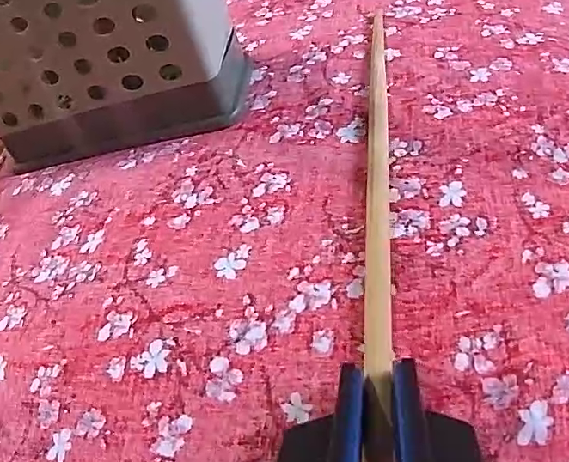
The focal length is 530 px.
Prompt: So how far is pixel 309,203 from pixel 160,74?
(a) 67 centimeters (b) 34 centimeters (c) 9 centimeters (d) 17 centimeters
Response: c

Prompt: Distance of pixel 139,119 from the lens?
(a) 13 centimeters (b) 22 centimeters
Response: b

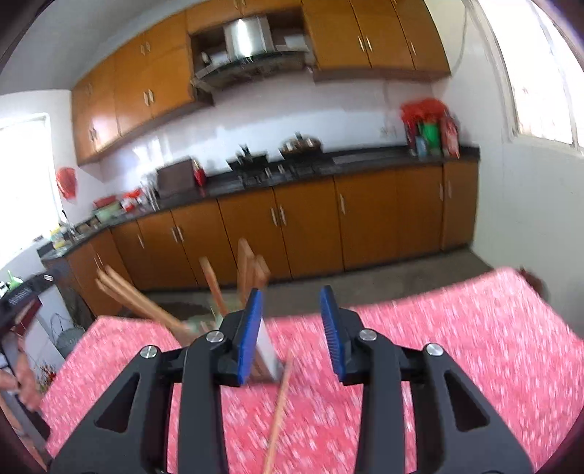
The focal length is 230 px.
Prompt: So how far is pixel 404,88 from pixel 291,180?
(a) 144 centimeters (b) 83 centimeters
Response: a

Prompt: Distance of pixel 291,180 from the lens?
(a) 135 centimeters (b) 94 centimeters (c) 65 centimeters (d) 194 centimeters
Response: a

